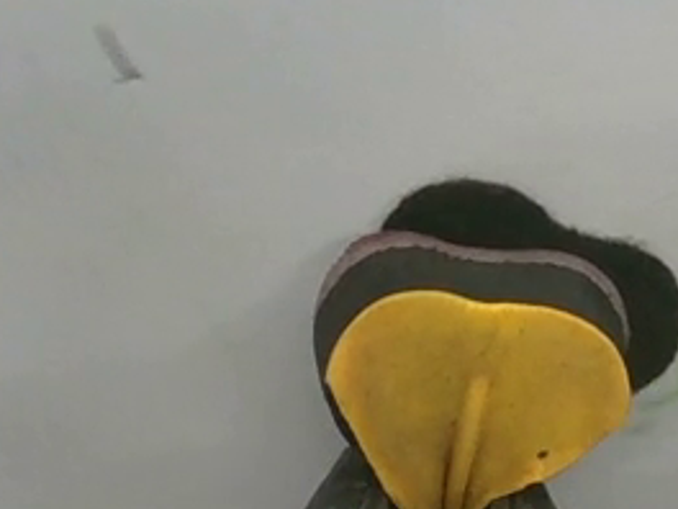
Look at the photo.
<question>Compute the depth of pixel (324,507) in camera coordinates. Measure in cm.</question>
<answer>11.7 centimetres</answer>
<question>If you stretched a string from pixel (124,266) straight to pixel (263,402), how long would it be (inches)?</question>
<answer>1.0 inches</answer>
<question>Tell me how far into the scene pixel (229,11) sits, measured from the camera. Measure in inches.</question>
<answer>4.5 inches</answer>
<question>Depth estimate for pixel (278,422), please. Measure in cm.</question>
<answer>14.8 centimetres</answer>
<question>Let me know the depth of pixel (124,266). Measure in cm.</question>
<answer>13.7 centimetres</answer>
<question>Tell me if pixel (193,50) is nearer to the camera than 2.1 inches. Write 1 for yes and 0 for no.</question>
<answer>0</answer>
